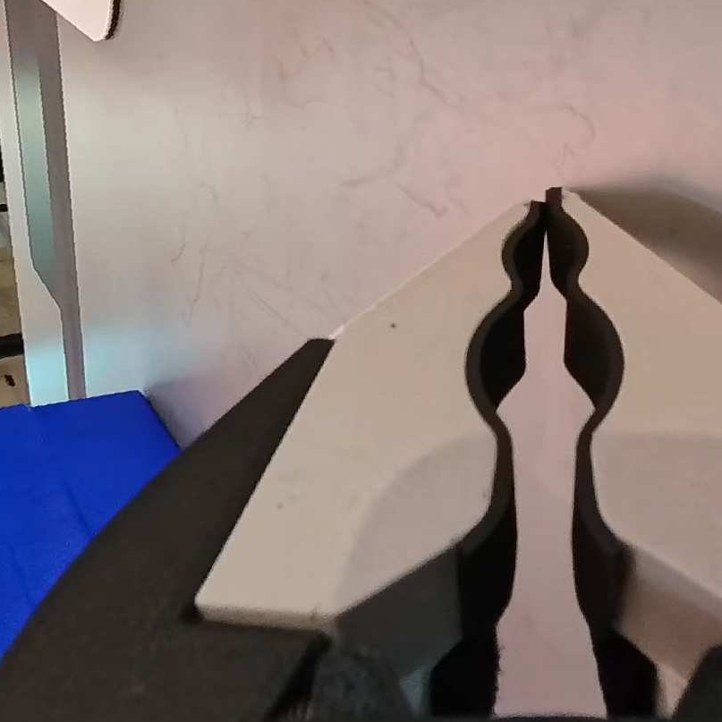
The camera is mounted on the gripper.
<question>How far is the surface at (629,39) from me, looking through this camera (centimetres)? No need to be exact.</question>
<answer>Around 12 cm.</answer>
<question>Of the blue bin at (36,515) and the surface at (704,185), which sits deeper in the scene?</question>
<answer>My answer is the blue bin at (36,515).</answer>
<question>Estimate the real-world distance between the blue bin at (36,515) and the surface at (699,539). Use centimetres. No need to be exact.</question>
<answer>Looks like 33 cm.</answer>
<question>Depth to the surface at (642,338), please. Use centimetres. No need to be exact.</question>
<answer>Its depth is about 9 cm.</answer>
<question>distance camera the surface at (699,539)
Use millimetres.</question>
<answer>Looks like 66 mm.</answer>
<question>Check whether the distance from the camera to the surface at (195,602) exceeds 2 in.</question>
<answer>yes</answer>
